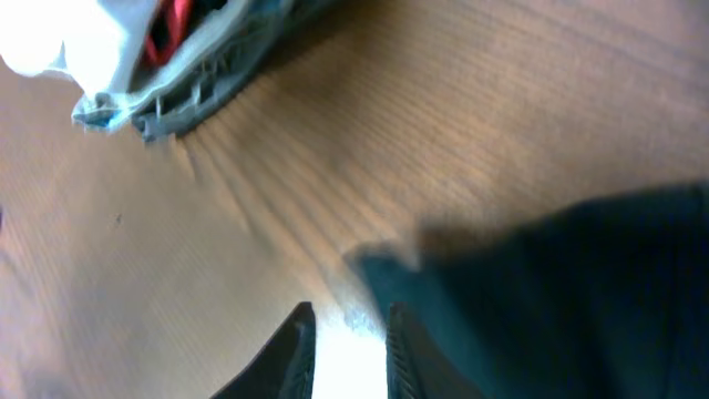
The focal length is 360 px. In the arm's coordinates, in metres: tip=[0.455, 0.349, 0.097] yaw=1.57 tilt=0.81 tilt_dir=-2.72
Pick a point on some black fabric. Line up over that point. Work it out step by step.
Black fabric: pixel (553, 299)
Going straight down, the gripper lands at: (430, 318)
Gap right in the picture ~ 0.057 m
Gap up in the picture ~ 0.009 m
Picture right, in the arm's axes = (cos(yaw), sin(yaw)) = (cos(1.57), sin(1.57)) = (0.001, 1.000)
Picture up, in the arm's axes = (-sin(yaw), cos(yaw)) = (-1.000, 0.001)
Move = gap right * picture right + gap up * picture up = 0.057 * (0.001, 1.000) + 0.009 * (-1.000, 0.001) = (-0.009, 0.057) m
Target = tip + move = (0.455, 0.349) + (-0.009, 0.057) = (0.446, 0.406) m
Distance to move = sqrt((-0.009)**2 + 0.057**2) = 0.058 m
Lined up already (within 0.02 m)? 0.058 >= 0.02, so no
